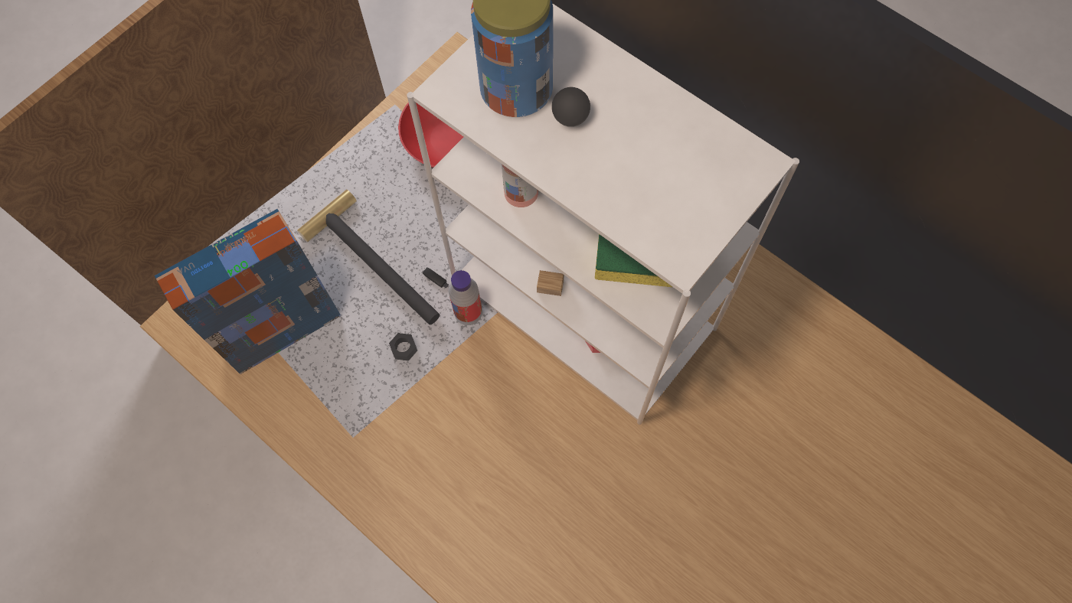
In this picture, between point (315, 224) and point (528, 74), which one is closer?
point (528, 74)

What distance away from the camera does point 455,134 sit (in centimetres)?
161.6

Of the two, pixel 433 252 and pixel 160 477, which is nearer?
pixel 433 252

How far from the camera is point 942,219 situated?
1.355 m

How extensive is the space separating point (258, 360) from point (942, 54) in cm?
108.4

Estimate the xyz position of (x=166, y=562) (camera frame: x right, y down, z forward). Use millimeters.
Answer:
(-821, 580, 2004)

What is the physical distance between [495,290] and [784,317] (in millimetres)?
477

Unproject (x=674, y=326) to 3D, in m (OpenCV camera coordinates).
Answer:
(0.155, 0.028, 1.010)

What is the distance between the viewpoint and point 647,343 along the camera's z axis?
1.274 m

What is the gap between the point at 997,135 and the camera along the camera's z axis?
1162mm

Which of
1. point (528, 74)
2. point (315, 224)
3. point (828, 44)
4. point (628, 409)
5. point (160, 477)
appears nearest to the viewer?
point (528, 74)

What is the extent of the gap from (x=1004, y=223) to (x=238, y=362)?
3.793ft

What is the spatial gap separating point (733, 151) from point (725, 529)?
625 mm

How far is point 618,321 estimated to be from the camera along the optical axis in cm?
128.8

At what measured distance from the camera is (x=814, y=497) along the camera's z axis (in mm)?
1368

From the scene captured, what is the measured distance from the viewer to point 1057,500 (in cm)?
136.2

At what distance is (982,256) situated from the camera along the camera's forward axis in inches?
53.40
